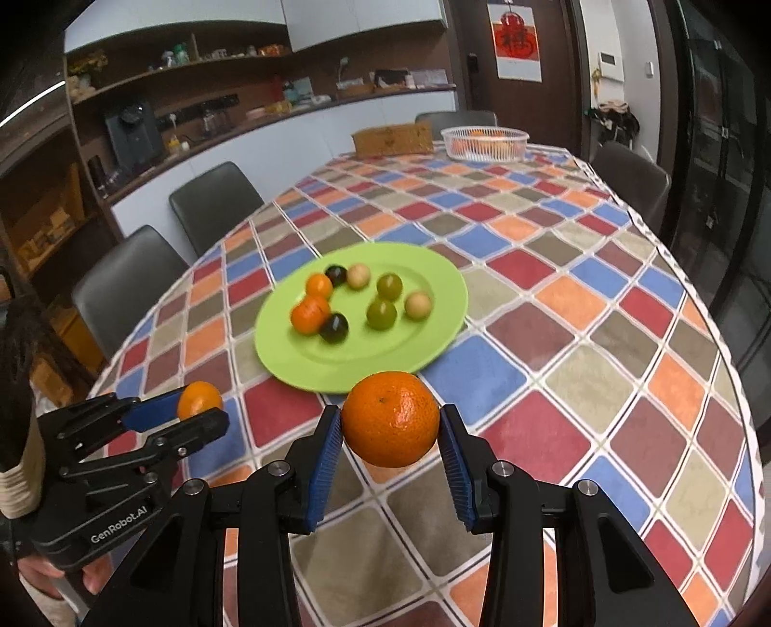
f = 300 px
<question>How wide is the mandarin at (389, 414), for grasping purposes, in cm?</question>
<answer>3.9 centimeters</answer>
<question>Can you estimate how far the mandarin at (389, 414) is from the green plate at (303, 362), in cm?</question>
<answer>16.7 centimeters</answer>
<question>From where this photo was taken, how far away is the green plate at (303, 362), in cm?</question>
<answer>25.5 centimeters</answer>
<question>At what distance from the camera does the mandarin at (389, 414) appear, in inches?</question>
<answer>4.2 inches</answer>
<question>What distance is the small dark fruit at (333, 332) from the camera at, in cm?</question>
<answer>26.4 centimeters</answer>
